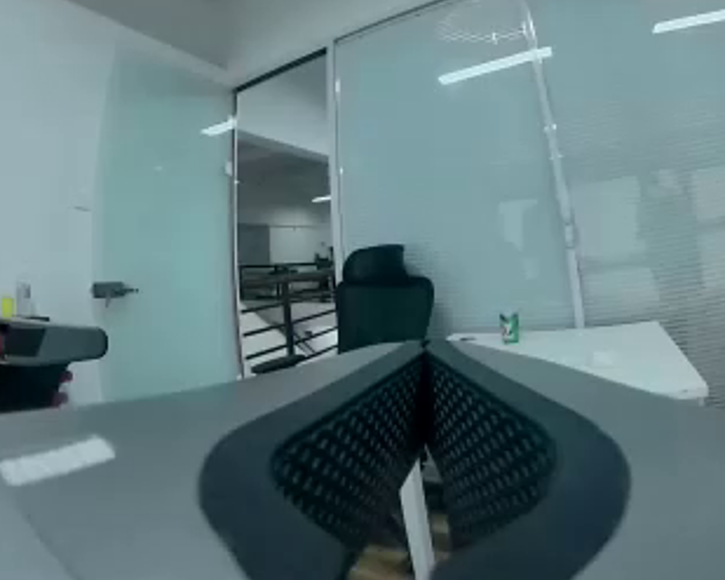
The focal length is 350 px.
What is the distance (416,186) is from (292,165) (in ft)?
4.633

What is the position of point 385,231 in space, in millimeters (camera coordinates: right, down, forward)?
(109, -276, 1695)

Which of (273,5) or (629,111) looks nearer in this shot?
(629,111)

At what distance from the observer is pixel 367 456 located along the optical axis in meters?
0.098

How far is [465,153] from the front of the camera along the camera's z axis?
140.7 cm

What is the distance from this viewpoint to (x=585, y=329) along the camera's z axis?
3.884 ft

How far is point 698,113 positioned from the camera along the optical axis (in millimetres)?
842

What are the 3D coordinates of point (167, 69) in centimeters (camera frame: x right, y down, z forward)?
(-132.1, -128.9, 188.8)

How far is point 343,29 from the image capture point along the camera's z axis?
1657 mm

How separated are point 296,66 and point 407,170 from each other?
3.651 feet

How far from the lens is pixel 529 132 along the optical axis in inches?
48.65

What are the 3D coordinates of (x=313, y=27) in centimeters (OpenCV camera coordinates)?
(-37.6, -157.3, 179.8)

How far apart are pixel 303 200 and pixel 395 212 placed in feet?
3.663

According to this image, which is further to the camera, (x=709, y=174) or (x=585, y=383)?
(x=709, y=174)

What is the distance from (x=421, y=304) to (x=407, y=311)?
72 mm

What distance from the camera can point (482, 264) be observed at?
145.4 centimetres

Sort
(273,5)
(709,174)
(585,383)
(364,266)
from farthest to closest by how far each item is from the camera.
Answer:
1. (273,5)
2. (364,266)
3. (709,174)
4. (585,383)

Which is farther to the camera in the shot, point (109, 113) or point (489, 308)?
point (109, 113)

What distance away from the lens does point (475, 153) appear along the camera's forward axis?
4.539 ft

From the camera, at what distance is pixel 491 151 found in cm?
134.1

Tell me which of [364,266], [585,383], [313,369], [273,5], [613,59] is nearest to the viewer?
[585,383]

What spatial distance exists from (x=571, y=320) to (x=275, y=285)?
2.106 m

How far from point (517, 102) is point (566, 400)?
1527mm
